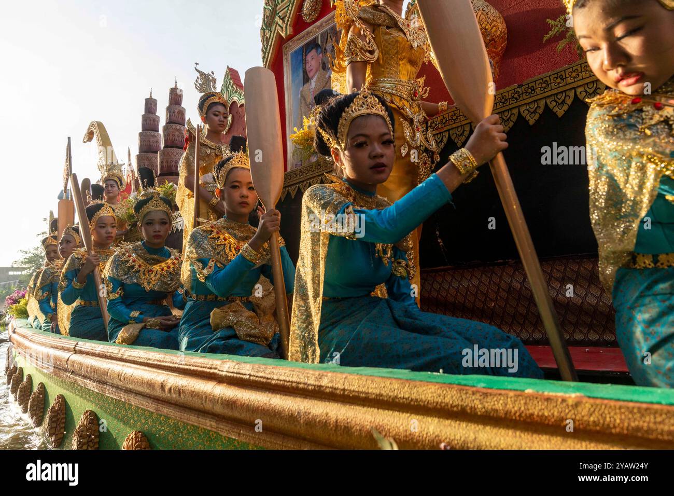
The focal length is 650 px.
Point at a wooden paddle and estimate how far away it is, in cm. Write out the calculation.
Location: (267, 170)
Edges: (257, 67), (285, 358)
Size in pixels = √((285 − 257)² + (358 − 67)²) = 292 px
Physical size ≈ 131.0 cm
Depth = focal length × physical size ÷ size in pixels = 650 × 131.0 ÷ 292 = 291.6 cm
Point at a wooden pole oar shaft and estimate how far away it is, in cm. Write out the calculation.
Location: (532, 266)
Edges: (495, 157), (570, 380)
Size in pixels = √((570 − 495)² + (380 − 157)²) = 235 px
Physical size ≈ 70.7 cm
Depth = focal length × physical size ÷ size in pixels = 650 × 70.7 ÷ 235 = 195.6 cm
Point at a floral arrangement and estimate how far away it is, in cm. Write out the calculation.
Location: (304, 140)
Edges: (302, 163), (306, 117)
Size in pixels = √((306 − 302)² + (163 − 117)²) = 46 px
Physical size ≈ 29.0 cm
Depth = focal length × physical size ÷ size in pixels = 650 × 29.0 ÷ 46 = 409.8 cm
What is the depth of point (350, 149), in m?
2.374
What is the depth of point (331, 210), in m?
2.246
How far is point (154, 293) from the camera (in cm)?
403.8
